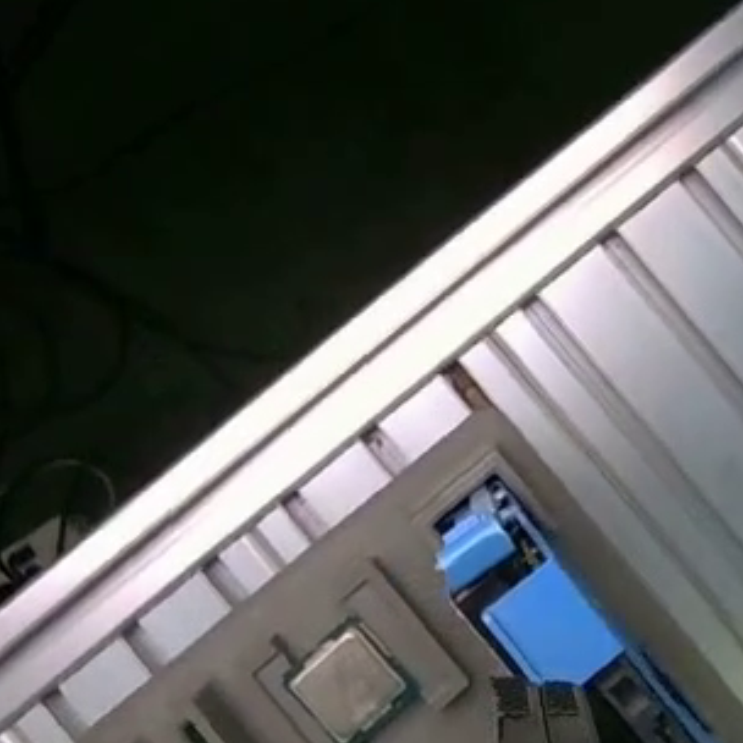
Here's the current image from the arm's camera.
Measure the width of the square silver chip located at (350,678) from the image.
[a] 0.033 m
[b] 0.016 m
[c] 0.004 m
[d] 0.008 m
=> [a] 0.033 m
distance the disk located at (546,614) and the square silver chip located at (350,678)
[a] 0.343 m
[b] 0.161 m
[c] 0.075 m
=> [b] 0.161 m
What distance separates the square silver chip located at (350,678) from the camera?
[a] 0.608 m
[b] 0.349 m
=> [b] 0.349 m
